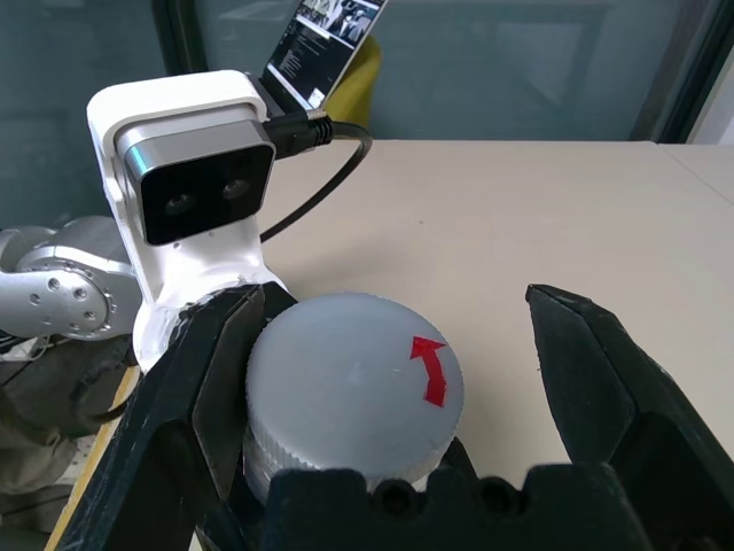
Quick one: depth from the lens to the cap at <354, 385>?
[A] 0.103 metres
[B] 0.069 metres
[A]
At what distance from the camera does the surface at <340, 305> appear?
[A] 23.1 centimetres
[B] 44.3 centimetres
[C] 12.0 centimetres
[C]
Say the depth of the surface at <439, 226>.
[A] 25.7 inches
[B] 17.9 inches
[B]
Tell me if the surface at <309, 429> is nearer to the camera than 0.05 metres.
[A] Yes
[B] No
[B]
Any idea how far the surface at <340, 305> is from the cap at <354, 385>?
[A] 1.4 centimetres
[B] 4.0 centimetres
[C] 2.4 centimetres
[C]
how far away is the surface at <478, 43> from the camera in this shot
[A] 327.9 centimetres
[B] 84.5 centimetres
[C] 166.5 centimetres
[B]
